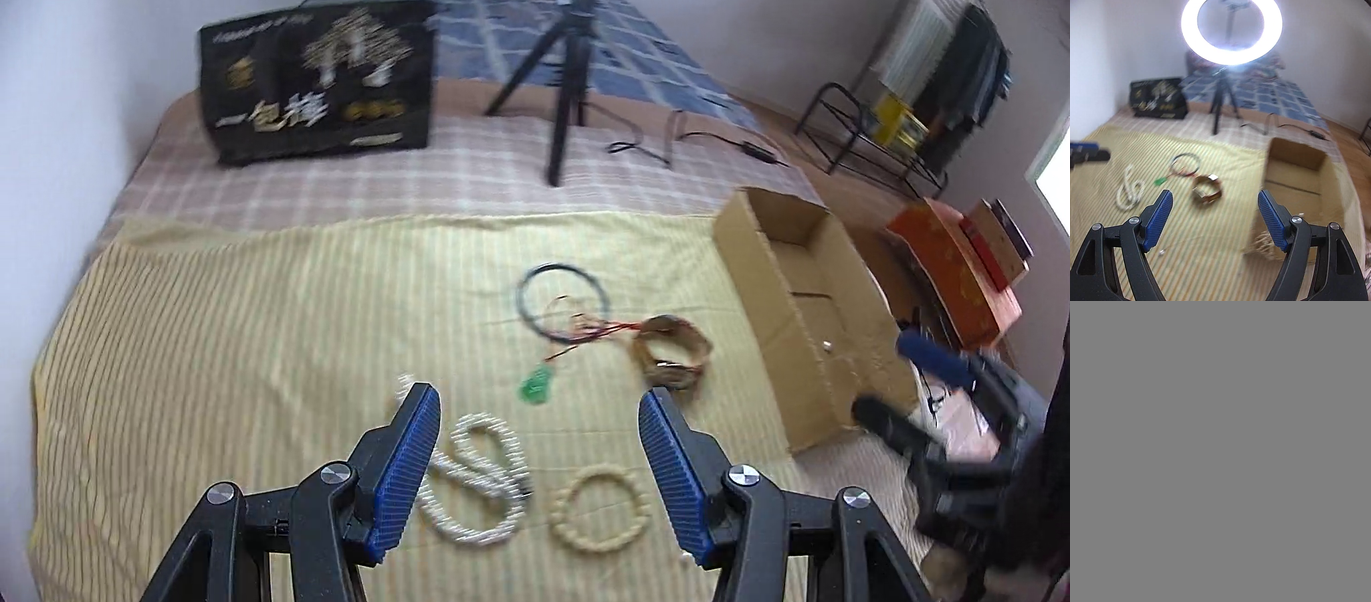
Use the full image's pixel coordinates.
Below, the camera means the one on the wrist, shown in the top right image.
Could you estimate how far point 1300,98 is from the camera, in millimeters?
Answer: About 891mm.
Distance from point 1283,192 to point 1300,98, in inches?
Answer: About 35.9in.
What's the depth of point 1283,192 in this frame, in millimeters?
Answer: About 275mm.
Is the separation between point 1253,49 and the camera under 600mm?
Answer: Yes.
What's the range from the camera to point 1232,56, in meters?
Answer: About 0.323m.
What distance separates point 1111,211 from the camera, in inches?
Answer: About 8.5in.
